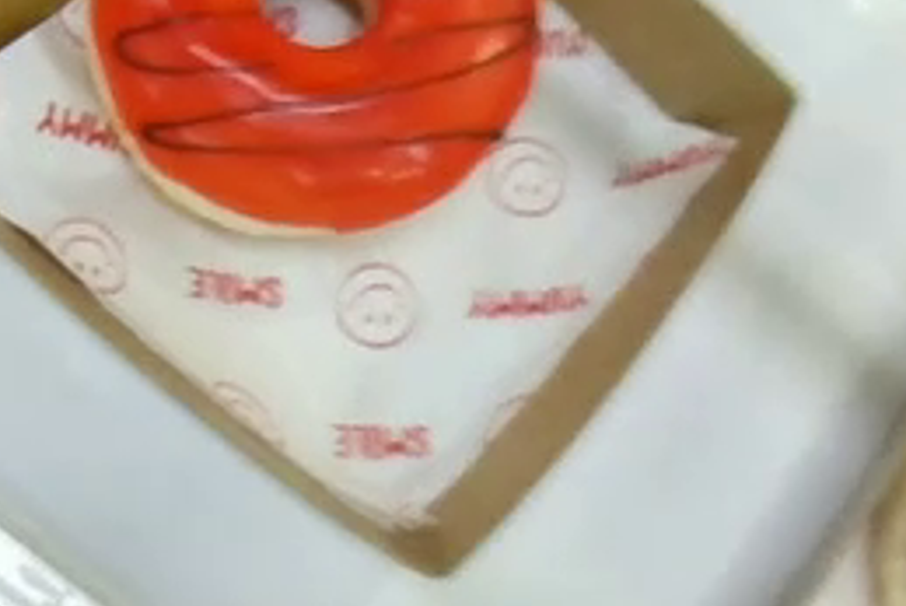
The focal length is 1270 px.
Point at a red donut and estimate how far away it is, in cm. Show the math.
Position in the image: (278, 134)
Edges: (92, 14), (533, 14)
Span in pixels = 533 - 92 = 441 px
Physical span ≈ 8.7 cm
Distance from the camera = focal length × physical span / span in pixels = 1270 × 8.7 / 441 = 25.1 cm
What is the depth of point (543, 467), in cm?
23.8
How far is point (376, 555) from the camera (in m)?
0.26
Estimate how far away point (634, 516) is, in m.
0.27
